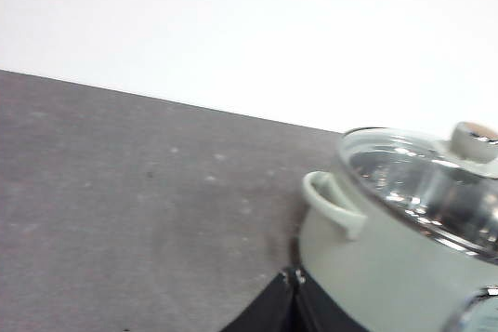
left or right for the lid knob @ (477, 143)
Right, judging by the image.
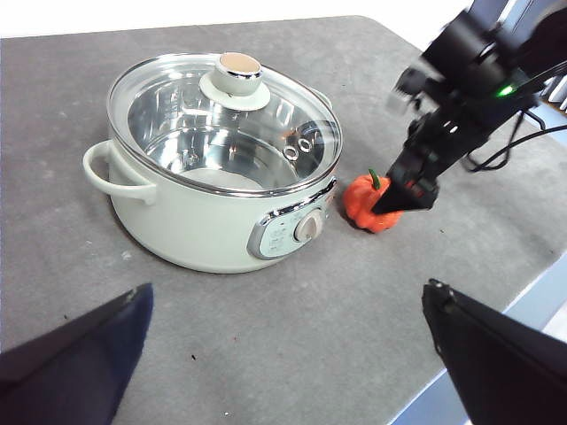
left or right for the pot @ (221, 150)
Left, judging by the image.
